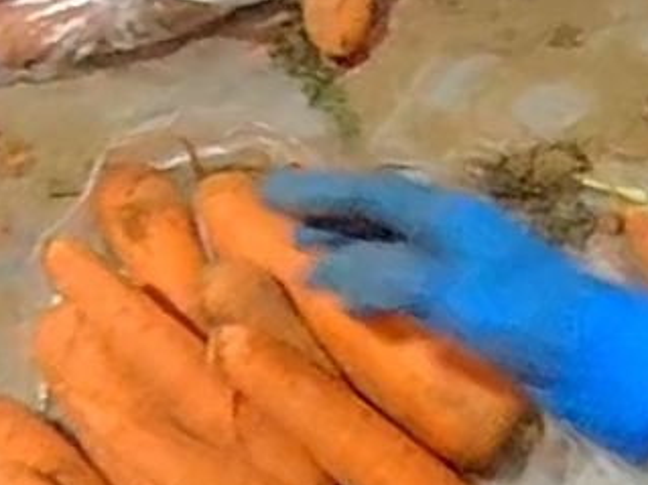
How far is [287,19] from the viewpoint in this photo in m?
0.678

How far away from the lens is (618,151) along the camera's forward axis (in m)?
0.631

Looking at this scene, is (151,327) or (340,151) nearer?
(151,327)

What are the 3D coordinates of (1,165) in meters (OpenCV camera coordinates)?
(-0.179, -0.043, 0.633)

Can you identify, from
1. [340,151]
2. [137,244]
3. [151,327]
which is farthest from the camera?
[340,151]

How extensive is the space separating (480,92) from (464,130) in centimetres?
3.1

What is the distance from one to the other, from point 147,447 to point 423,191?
0.524 ft

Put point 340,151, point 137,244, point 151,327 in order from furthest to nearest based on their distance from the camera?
point 340,151, point 137,244, point 151,327

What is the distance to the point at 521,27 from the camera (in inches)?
26.75

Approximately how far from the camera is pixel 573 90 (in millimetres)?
657

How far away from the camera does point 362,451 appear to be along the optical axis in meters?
0.494

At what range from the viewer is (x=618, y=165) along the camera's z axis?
628 millimetres

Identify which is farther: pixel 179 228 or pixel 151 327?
pixel 179 228

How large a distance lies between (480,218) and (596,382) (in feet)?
0.239

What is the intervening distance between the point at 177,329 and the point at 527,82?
0.275 meters

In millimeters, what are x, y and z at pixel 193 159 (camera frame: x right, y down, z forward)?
(-68, -44, 595)

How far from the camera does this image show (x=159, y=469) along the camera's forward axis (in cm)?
47.8

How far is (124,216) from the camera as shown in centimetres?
57.1

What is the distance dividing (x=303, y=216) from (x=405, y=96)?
0.724 ft

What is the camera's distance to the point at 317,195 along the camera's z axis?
450 mm

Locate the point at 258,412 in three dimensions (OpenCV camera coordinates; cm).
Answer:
(-2.8, 7.4, 50.3)

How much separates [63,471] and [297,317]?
124mm
